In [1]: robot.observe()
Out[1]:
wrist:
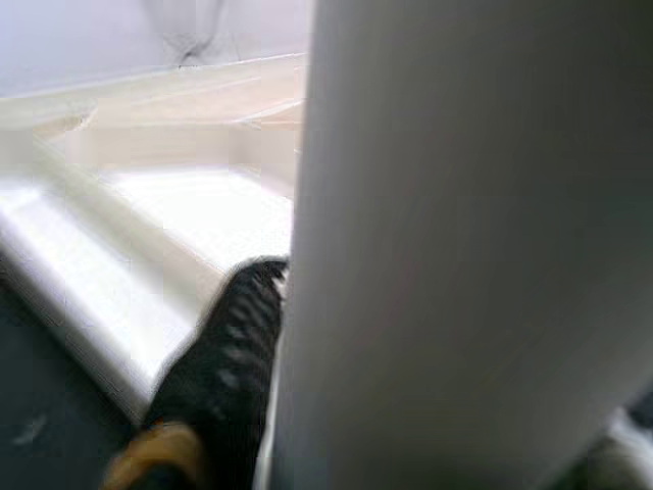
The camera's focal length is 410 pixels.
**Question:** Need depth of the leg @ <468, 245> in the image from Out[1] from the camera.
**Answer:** Looking through the camera, the leg @ <468, 245> in the image from Out[1] is about 1.9 inches away.

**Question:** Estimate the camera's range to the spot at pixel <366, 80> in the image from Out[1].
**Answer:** The z-distance from the camera to the spot at pixel <366, 80> in the image from Out[1] is 1.8 inches.

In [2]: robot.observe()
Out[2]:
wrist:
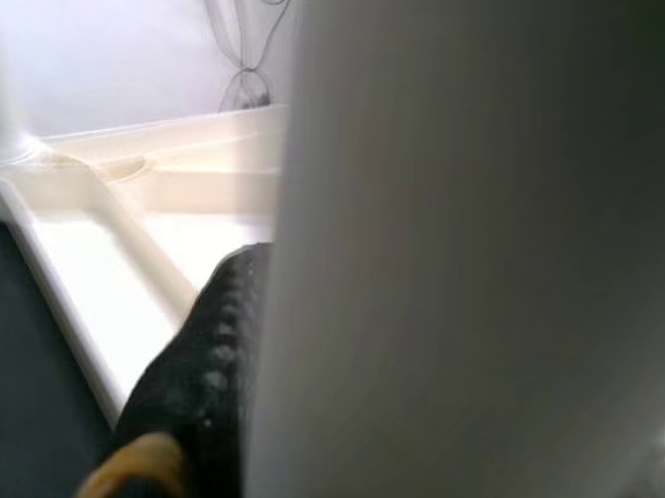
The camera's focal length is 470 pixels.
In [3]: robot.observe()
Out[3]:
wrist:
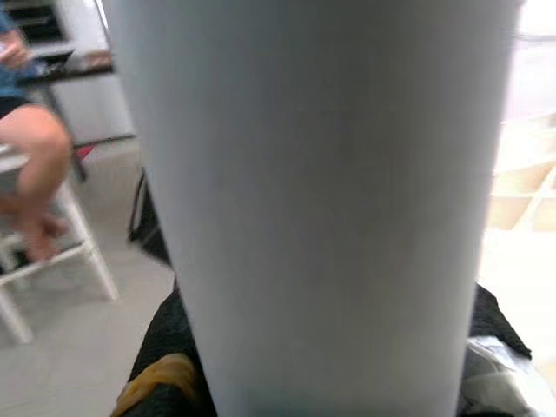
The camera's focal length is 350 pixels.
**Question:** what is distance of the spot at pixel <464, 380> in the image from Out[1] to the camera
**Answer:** The estimated depth of the spot at pixel <464, 380> in the image from Out[1] from the camera is 2.2 inches.

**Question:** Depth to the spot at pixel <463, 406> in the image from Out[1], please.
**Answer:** The distance between the lens and the spot at pixel <463, 406> in the image from Out[1] is 2.3 inches.

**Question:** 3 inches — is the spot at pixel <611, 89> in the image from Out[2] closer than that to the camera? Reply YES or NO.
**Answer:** YES

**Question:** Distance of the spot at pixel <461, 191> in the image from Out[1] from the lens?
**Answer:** Measured from the camera, the spot at pixel <461, 191> in the image from Out[1] is 1.8 inches away.

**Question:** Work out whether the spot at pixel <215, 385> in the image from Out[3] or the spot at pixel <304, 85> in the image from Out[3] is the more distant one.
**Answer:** Between the spot at pixel <215, 385> in the image from Out[3] and the spot at pixel <304, 85> in the image from Out[3], the one lying at greater depth is the spot at pixel <215, 385> in the image from Out[3].

